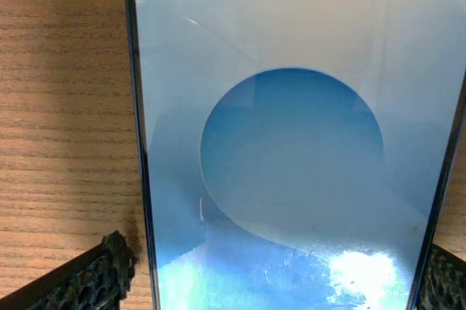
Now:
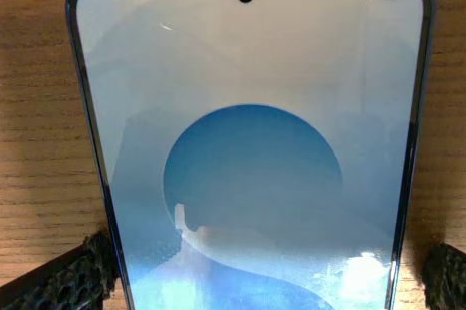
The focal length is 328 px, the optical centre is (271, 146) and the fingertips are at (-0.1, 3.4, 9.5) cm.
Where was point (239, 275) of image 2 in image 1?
[266, 259]
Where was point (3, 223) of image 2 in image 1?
[45, 209]
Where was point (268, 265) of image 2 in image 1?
[295, 248]
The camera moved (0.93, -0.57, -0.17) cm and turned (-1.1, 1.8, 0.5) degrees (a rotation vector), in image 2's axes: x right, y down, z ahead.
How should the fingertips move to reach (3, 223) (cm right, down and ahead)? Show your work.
In image 1: (45, 209)
Lens distortion: small
Without the rotation = (45, 209) rotated by (1.1, -1.8, -0.5) degrees = (31, 206)
Parallax in x = 31 - 3 = 28 px
Pixels from centre = 31 - 271 = -240 px
Depth = (focal length × move right - pixels from centre × move ahead) / parallax = (328 × 0.93 - (-240) × (-0.17)) / 28 = (305.04 - 40.8) / 28 = 264.24 / 28 = 9.4 cm
Right of the camera = (x - centre x) × depth / focal length = (3 - 271) × 9.4 / 328 = -7.7 cm
Down from the camera = (y - centre y) × depth / focal length = (223 - 146) × 9.4 / 328 = 2.2 cm
From the fingertips = (right, down, depth) - fingertips = (-7.7, 2.2, 9.4) - (-0.1, 3.4, 9.5) = (-7.6, -1.2, -0.1) cm
Would closing now pinch that exact spot? no
